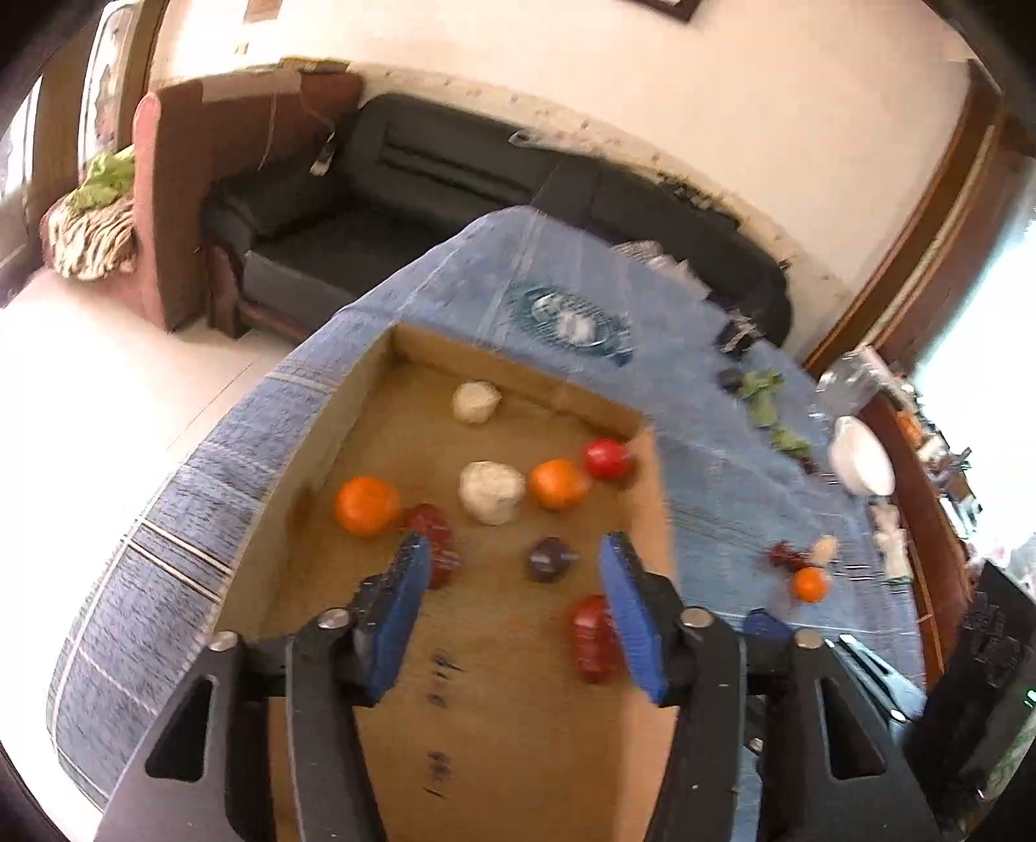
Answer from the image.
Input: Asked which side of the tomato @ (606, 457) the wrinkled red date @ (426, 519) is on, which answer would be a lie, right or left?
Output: right
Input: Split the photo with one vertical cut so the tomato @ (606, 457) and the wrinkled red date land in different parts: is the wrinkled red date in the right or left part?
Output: left
